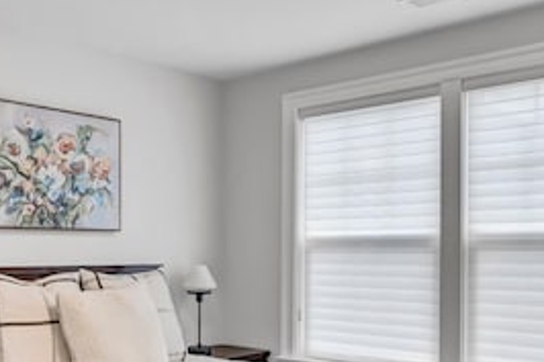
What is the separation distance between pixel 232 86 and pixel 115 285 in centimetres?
186

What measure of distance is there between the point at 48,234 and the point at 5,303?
74 cm

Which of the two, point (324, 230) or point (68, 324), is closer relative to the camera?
point (68, 324)

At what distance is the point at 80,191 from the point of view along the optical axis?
3.76 m

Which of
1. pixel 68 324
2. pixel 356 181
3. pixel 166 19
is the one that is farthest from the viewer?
pixel 356 181

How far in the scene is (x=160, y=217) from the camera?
4291 millimetres

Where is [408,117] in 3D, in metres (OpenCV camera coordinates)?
(0.74, -0.34, 4.02)

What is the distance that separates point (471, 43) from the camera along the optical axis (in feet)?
12.4

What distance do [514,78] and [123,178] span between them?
2.17 m

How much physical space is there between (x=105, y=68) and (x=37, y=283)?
1.43m

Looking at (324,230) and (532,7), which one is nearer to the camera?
(532,7)

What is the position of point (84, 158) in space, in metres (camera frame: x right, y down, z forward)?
(-1.07, -0.13, 3.80)

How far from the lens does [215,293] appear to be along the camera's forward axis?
4.66 meters

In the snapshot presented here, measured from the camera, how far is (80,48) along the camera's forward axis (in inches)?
152

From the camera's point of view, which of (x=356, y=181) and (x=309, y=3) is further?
(x=356, y=181)

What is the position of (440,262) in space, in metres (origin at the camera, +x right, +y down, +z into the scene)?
(0.89, 0.45, 3.79)

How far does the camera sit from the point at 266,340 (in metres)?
4.42

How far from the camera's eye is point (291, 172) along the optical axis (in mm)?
4435

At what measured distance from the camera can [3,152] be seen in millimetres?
3372

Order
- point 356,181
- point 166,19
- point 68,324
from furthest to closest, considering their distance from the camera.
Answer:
point 356,181 > point 166,19 > point 68,324

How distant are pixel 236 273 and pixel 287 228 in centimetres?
52

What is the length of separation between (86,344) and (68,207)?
102 cm

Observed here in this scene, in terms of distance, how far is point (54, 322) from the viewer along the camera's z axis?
2991 millimetres
